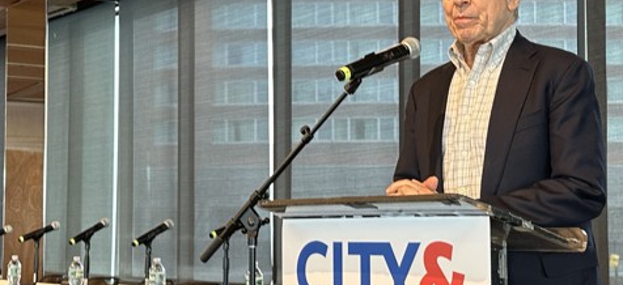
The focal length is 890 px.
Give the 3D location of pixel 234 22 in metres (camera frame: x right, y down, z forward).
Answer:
(-0.49, -0.77, 5.77)

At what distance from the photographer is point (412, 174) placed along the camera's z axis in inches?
72.0

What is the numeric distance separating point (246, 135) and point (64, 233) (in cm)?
170

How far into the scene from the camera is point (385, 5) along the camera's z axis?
486 centimetres

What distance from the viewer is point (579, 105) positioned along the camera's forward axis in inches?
61.3

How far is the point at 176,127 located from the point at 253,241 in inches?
156

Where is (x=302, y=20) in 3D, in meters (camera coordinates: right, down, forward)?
(-0.05, -0.73, 5.34)

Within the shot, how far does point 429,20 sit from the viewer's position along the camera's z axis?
4.58 m

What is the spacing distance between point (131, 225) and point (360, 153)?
2.19m

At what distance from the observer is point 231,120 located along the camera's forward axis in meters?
5.73

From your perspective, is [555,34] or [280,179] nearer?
[555,34]

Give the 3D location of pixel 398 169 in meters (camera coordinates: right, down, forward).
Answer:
(0.18, 0.06, 1.85)

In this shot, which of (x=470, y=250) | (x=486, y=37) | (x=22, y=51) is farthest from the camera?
(x=22, y=51)

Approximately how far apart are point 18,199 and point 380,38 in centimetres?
289

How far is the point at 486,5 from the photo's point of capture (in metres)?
1.67

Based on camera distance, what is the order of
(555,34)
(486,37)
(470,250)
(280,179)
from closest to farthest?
(470,250)
(486,37)
(555,34)
(280,179)

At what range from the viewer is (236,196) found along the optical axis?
5.61m

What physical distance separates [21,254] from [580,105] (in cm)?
550

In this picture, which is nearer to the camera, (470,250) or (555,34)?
(470,250)

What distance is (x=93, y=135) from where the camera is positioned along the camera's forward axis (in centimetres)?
670

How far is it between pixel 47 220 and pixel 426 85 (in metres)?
4.88

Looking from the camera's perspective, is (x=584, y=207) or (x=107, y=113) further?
(x=107, y=113)

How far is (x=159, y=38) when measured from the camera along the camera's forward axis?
250 inches
